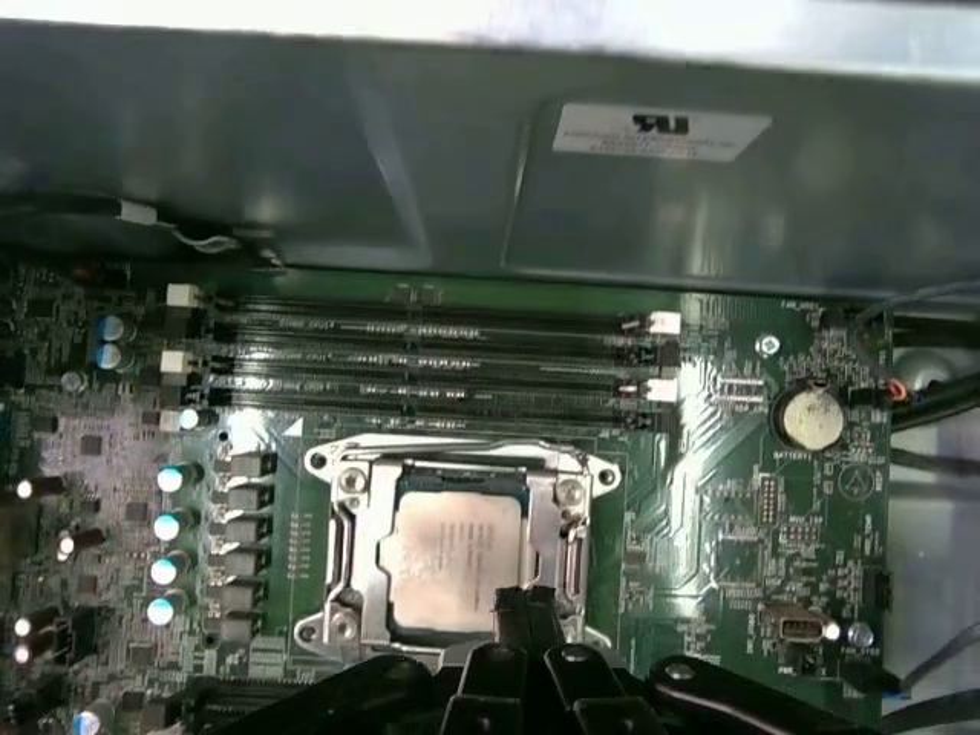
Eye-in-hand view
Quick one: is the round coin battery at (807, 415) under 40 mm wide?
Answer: yep
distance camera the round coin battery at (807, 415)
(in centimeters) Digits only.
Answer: 20.1
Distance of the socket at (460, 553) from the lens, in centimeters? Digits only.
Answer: 19.4
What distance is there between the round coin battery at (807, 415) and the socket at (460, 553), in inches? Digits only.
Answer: 4.9
